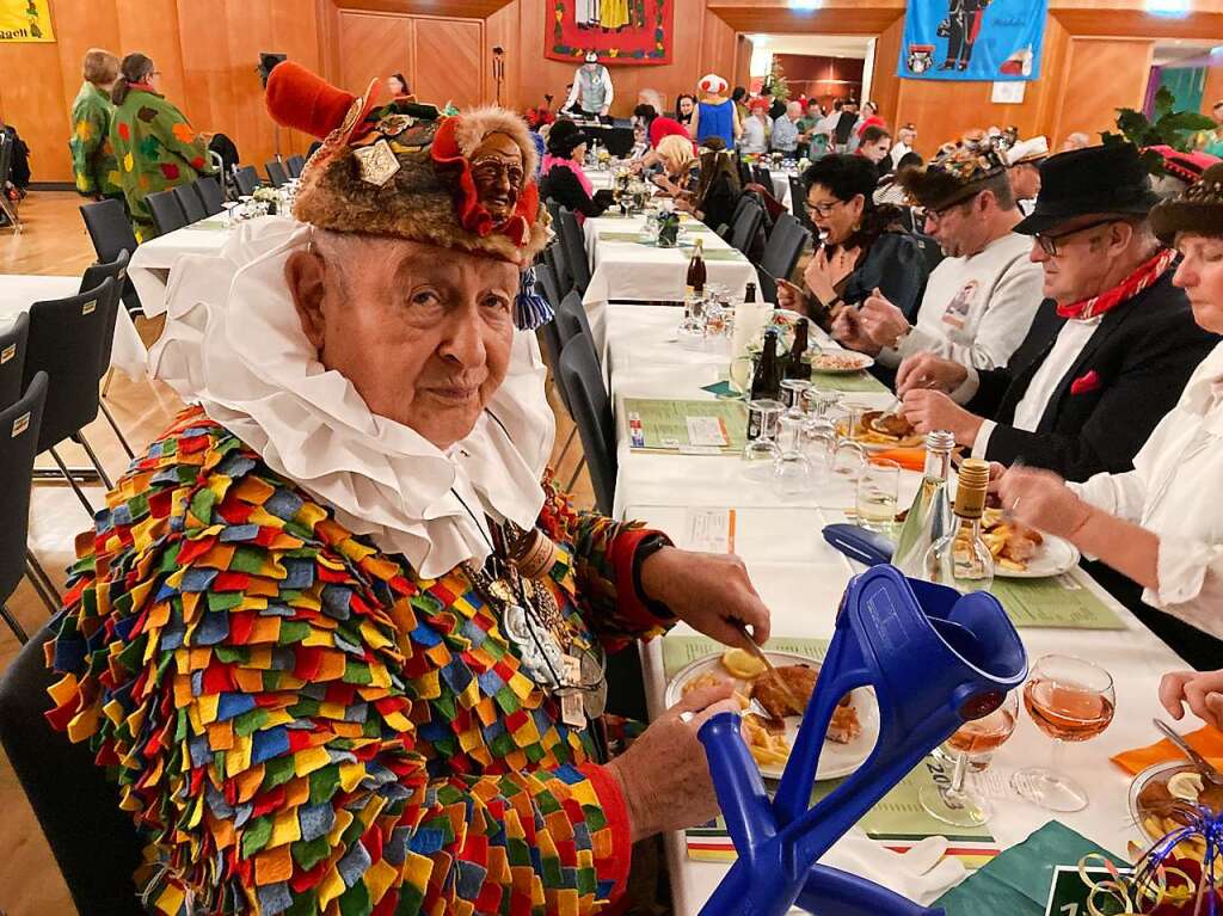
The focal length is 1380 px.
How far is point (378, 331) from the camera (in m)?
1.54
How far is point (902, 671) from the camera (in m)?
1.09
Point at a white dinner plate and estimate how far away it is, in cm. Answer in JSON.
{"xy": [831, 750], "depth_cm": 161.6}
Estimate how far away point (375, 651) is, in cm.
142.9
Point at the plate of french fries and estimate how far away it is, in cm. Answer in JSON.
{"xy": [780, 713], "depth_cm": 168.4}
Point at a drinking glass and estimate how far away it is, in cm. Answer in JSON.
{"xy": [1063, 720], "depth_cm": 159.7}
